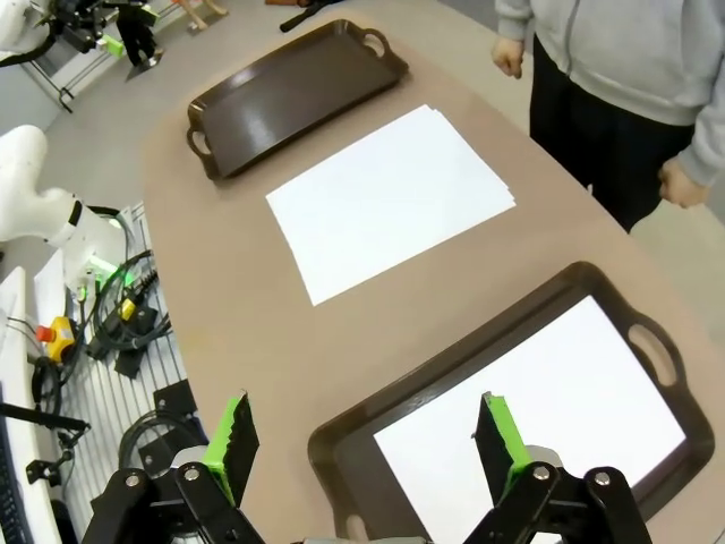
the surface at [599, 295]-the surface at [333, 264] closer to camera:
the surface at [599, 295]
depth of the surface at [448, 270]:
19.5 inches
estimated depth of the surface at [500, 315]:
17.5 inches
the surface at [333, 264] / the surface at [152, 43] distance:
137.7 inches
